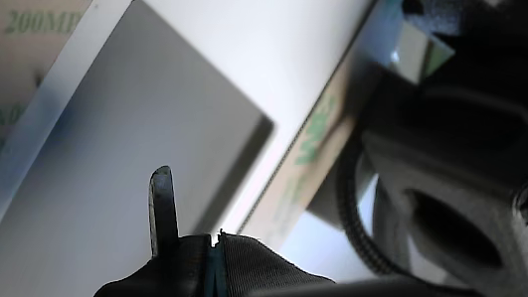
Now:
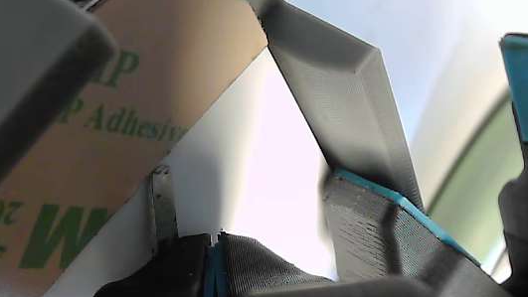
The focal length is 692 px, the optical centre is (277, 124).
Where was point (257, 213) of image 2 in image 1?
out of view
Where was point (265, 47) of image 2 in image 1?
out of view
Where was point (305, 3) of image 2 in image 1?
out of view
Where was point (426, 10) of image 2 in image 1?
out of view
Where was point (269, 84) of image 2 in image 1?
out of view
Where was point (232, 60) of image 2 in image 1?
out of view
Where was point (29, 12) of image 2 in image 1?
out of view
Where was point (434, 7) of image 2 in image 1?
out of view
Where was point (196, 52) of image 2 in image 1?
out of view
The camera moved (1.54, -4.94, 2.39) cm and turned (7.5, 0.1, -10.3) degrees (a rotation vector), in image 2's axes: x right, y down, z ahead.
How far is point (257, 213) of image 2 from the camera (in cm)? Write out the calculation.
Match in image 1: out of view, so can't triangulate
Estimated depth ≈ 13.8 cm
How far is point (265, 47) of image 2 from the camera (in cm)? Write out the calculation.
Match in image 1: out of view, so can't triangulate
Estimated depth ≈ 11.5 cm
